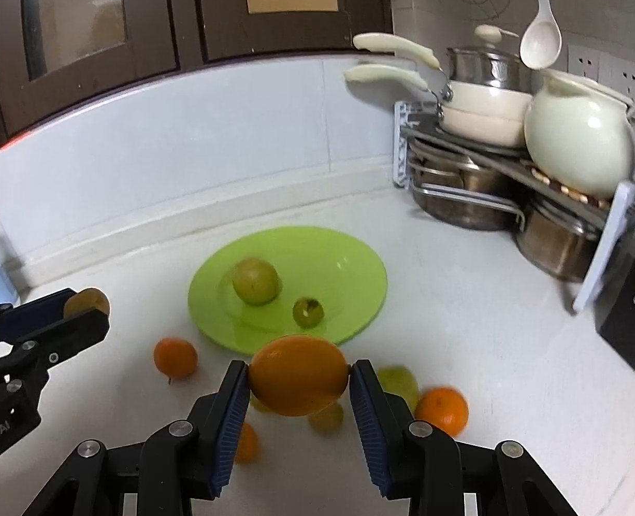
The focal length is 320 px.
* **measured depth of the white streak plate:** Not in the image
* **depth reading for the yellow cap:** Not found
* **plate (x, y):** x=358, y=268
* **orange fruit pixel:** x=298, y=374
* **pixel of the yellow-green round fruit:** x=255, y=281
